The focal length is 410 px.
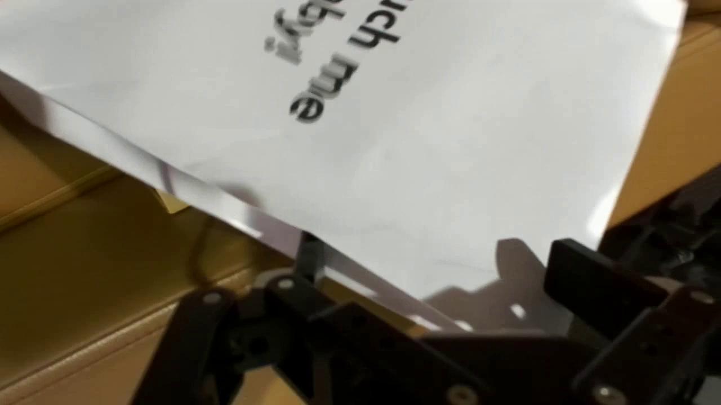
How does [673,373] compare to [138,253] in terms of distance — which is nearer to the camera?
[673,373]

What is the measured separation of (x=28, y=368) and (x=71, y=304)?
1.34 inches

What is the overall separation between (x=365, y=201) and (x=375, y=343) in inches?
3.35

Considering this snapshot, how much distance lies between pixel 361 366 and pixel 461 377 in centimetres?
2.0

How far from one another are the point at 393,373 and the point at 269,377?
136mm

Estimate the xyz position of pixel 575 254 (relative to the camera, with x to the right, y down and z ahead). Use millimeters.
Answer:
(73, 17, 142)

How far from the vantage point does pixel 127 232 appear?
248 mm

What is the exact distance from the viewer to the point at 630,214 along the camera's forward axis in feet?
0.813

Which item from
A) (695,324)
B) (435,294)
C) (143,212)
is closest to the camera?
(695,324)

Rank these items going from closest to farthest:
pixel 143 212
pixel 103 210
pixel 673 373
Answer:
pixel 673 373 → pixel 143 212 → pixel 103 210

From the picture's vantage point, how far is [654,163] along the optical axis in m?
0.236

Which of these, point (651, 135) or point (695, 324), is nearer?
point (695, 324)

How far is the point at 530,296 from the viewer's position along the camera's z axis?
0.160m

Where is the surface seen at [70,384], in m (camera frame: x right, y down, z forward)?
(-0.116, 0.072, 0.164)

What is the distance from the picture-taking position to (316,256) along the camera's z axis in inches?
5.28

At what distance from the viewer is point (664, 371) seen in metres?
0.077

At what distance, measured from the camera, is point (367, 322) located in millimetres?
92

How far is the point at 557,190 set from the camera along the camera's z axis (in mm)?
172

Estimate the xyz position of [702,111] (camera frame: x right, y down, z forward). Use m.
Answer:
(0.188, -0.051, 0.229)

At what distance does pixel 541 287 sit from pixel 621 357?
83 mm

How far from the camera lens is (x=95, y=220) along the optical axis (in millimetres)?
289

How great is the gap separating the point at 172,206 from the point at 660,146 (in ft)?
0.919

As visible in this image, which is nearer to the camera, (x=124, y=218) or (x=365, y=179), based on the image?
(x=365, y=179)
